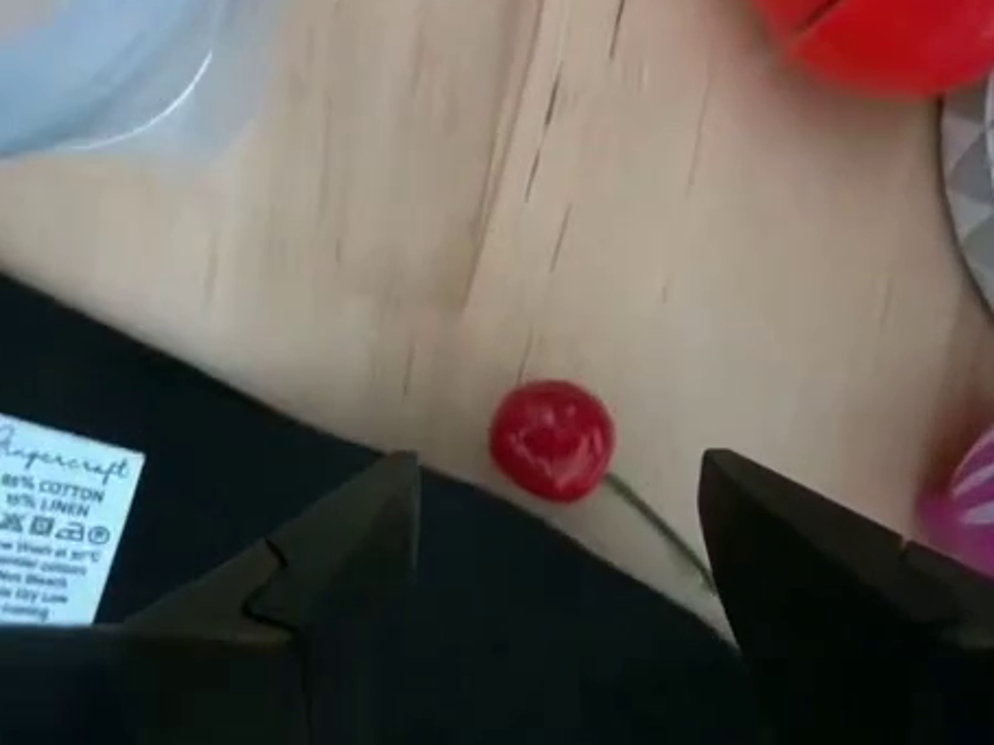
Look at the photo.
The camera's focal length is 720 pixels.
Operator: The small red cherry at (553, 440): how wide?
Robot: 2.4 centimetres
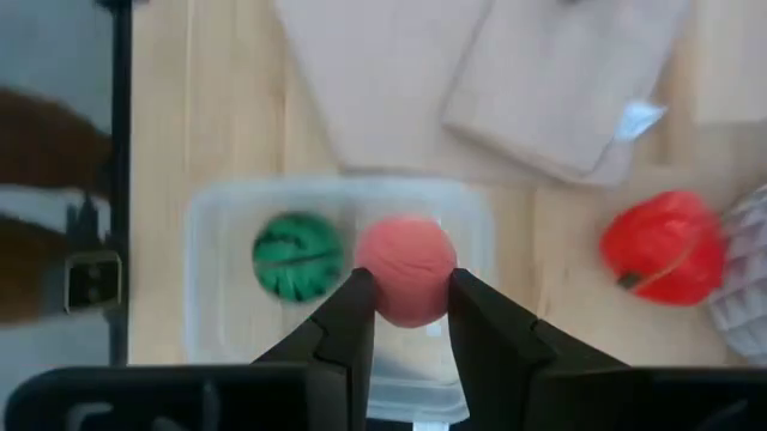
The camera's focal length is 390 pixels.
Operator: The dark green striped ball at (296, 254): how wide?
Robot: 5.5 centimetres
